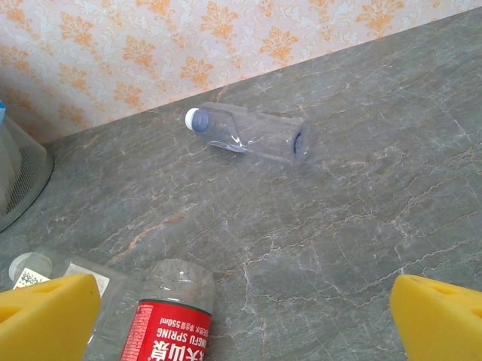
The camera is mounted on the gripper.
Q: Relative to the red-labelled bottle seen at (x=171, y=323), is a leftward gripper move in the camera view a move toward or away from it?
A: toward
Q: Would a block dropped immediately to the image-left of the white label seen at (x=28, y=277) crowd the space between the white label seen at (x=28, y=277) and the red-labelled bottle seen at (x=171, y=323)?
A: no
